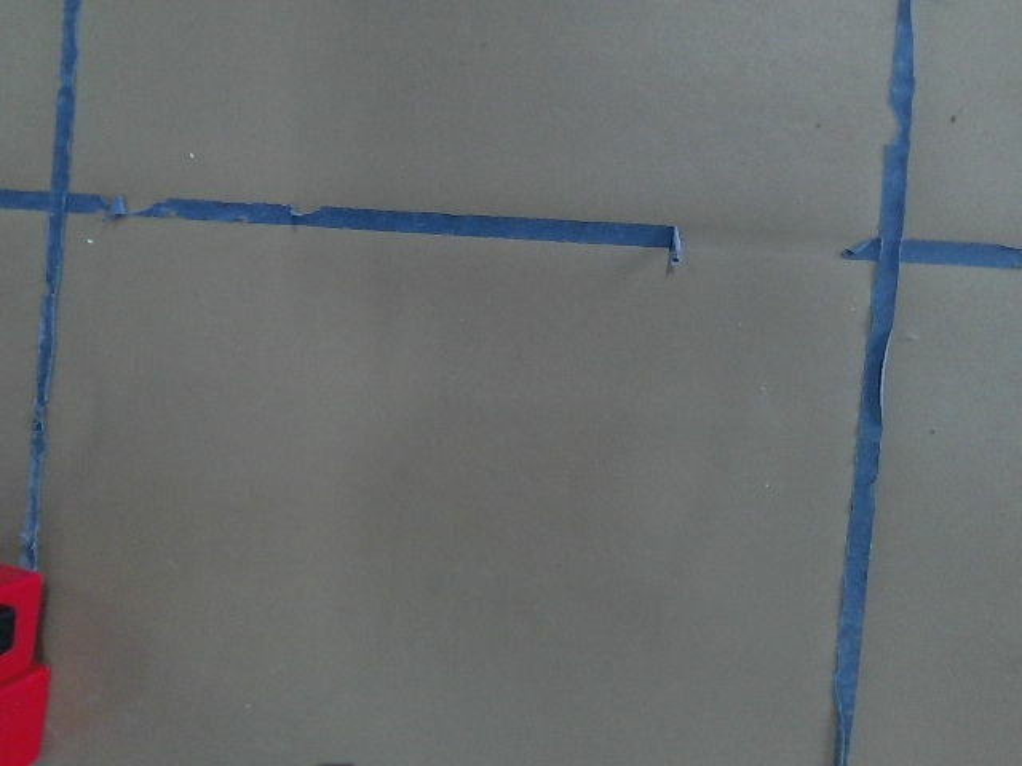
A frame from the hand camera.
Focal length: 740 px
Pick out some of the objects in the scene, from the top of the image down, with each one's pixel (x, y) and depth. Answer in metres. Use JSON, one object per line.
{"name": "blue tape strip", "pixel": [58, 197], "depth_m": 0.373}
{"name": "blue tape strip", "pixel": [669, 238], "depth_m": 0.332}
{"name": "blue tape strip", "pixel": [914, 251], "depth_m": 0.318}
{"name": "blue tape strip", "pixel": [858, 544], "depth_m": 0.321}
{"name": "red plastic object", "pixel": [24, 683], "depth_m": 0.354}

